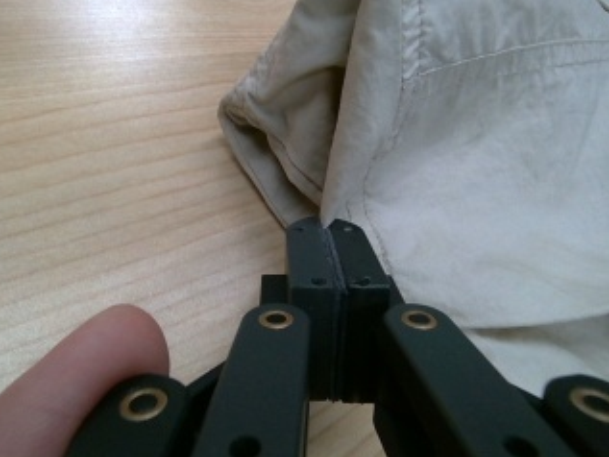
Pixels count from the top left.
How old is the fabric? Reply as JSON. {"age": null, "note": "can't tell from the photo"}
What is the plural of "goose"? Geese
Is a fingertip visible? Yes, a fingertip is visible at the lower left.
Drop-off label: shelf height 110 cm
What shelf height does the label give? The label gives a shelf height of 110 cm.
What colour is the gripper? The gripper is black.
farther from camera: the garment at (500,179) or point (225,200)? the garment at (500,179)
